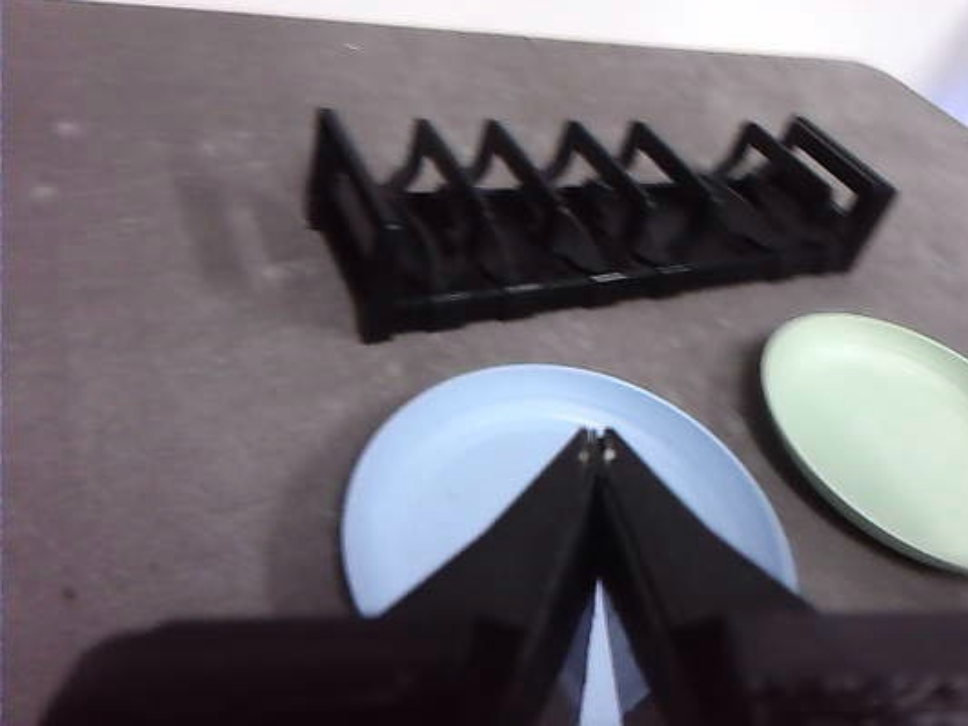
[request] Quick one: lateral offset from the jaws to the blue plate at (475,455) in cm?
[reply] left: 5.9 cm
[request] fingertips—the green plate at (919,435) distance in cm?
[reply] 44.3 cm
[request] In the approach direction, what's the distance between the fingertips and the blue plate at (475,455) in cm?
[reply] 23.5 cm
